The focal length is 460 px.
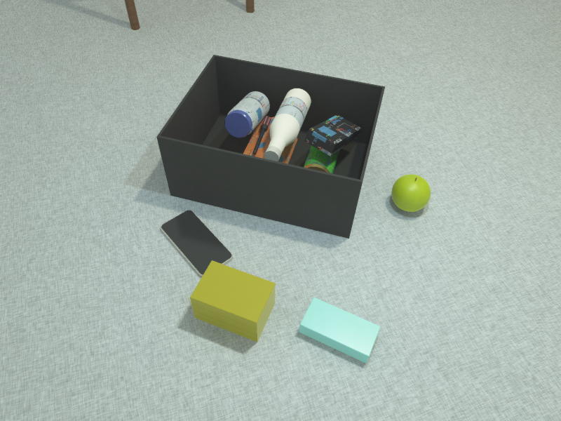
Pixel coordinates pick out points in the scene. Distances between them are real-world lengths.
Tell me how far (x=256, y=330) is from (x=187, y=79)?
803 mm

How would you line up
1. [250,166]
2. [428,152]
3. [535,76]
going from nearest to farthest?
[250,166], [428,152], [535,76]

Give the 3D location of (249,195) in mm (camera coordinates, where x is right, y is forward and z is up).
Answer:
(-64, 936, 31)

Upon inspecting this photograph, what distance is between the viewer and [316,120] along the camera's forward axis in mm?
1120

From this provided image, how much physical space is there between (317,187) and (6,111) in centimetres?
86.2

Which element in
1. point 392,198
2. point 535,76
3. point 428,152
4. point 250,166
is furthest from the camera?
point 535,76

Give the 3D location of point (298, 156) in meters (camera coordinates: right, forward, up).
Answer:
(0.043, 1.099, 0.130)

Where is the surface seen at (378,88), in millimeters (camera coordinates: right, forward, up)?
(214, 1007, 268)

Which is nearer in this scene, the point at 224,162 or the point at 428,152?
the point at 224,162

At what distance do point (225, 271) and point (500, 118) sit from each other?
86.4 cm

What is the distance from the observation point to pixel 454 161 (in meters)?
1.106

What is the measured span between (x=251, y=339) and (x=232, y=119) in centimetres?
45.0

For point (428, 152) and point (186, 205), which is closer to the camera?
point (186, 205)

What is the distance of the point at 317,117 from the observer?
1.113 m

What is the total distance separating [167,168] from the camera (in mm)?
946

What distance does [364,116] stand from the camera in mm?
1074

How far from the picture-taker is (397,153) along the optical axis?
1.119 m

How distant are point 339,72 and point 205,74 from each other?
46.1 cm

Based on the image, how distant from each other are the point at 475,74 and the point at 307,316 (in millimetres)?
951

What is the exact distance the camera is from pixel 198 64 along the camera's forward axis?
133.7cm

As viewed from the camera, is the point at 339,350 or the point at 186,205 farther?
the point at 186,205

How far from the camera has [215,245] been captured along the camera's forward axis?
921 millimetres

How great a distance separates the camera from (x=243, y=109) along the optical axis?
96.7cm
